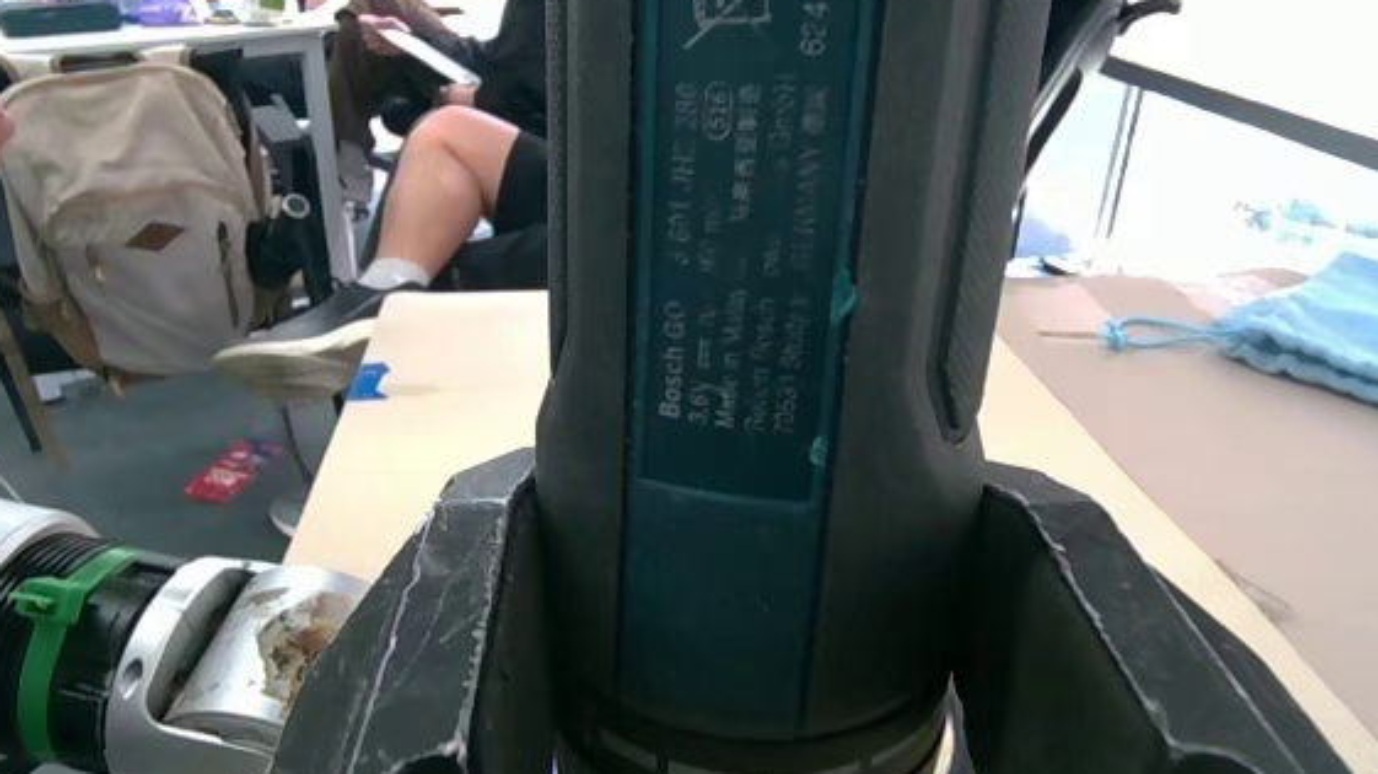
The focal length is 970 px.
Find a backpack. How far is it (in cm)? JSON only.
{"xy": [131, 178], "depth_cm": 113.6}
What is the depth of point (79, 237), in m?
1.137
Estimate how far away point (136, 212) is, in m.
1.149
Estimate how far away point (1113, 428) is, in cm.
49.2
